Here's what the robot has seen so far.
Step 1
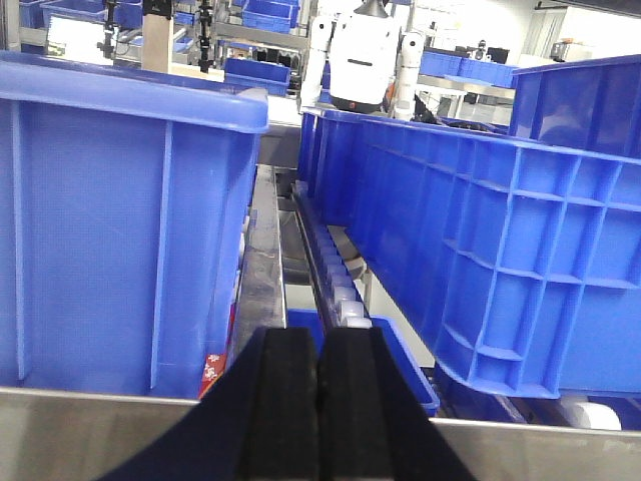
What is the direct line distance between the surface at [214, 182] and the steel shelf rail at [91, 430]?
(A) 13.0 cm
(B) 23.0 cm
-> (A) 13.0 cm
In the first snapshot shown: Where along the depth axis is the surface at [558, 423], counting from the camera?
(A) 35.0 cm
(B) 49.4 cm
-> (A) 35.0 cm
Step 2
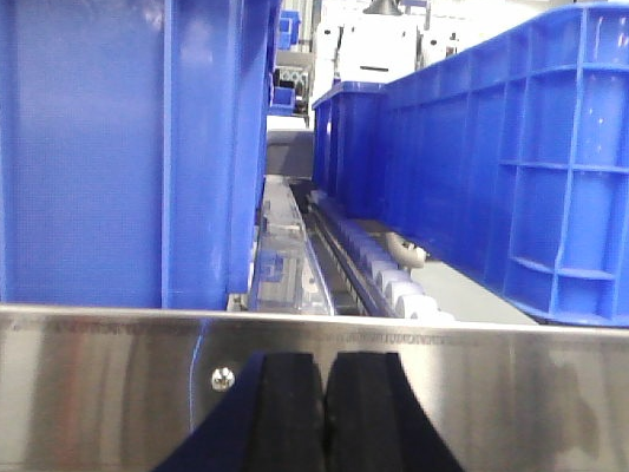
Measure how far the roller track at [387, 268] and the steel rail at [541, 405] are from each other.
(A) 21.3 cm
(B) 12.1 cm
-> (A) 21.3 cm
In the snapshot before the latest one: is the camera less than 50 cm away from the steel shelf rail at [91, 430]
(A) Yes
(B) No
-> (A) Yes
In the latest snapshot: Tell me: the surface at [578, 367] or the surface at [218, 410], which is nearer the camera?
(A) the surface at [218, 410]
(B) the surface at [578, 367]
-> (A) the surface at [218, 410]
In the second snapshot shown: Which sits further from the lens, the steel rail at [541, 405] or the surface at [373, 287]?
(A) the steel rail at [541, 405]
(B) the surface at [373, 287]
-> (B) the surface at [373, 287]
